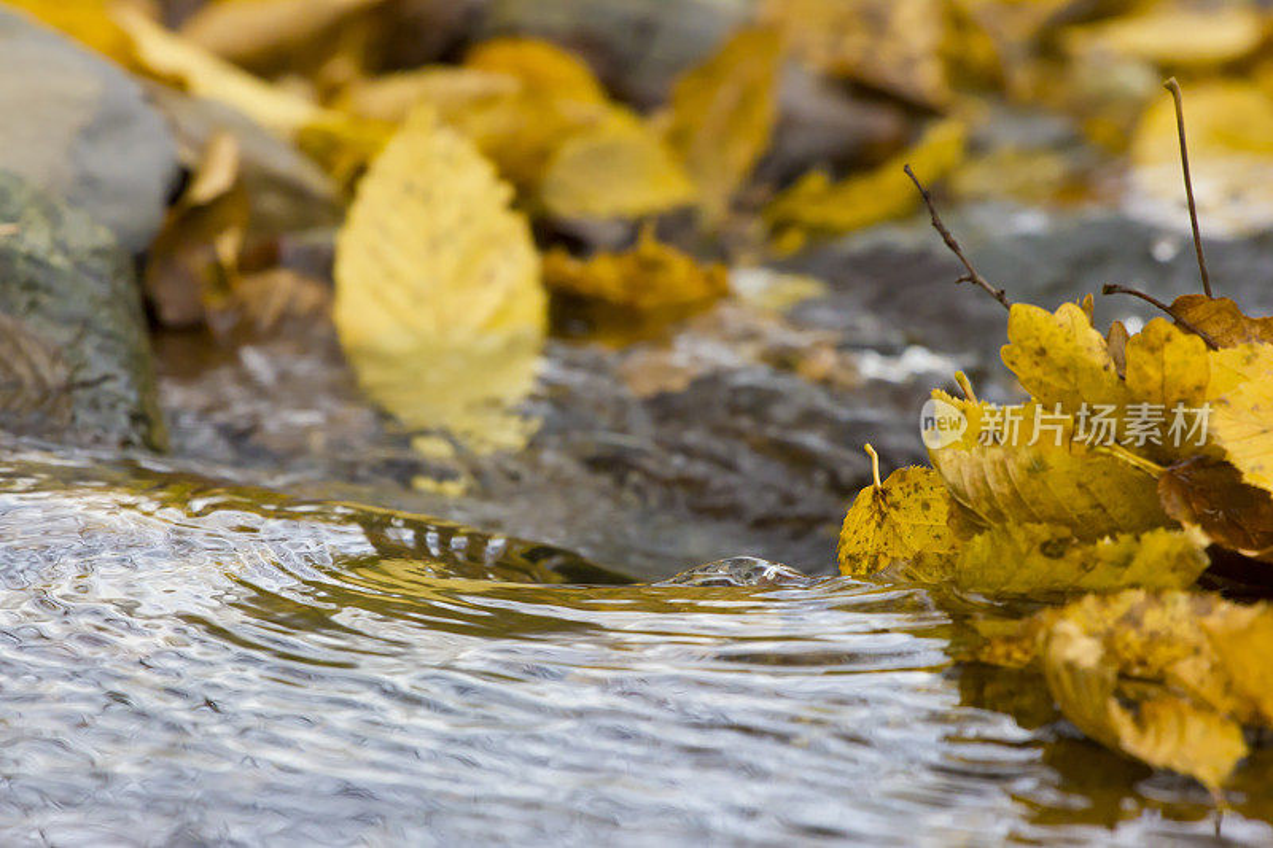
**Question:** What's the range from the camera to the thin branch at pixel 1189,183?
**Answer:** 32.0 centimetres.

